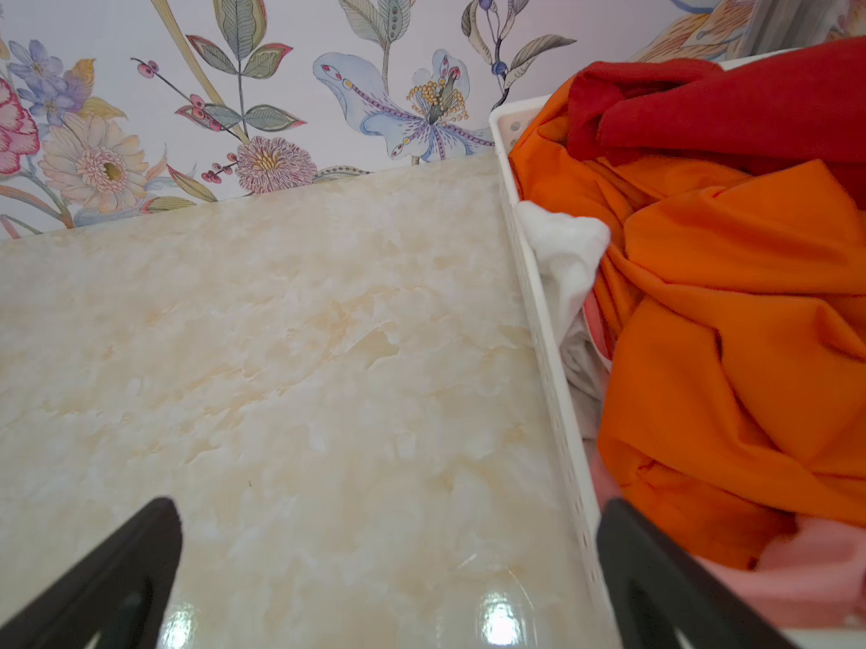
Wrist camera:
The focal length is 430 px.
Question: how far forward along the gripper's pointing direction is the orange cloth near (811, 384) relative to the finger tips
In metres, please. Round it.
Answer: Approx. 0.09 m.

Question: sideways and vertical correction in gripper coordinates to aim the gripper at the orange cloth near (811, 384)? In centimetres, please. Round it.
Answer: Go 19 cm right and 4 cm down.

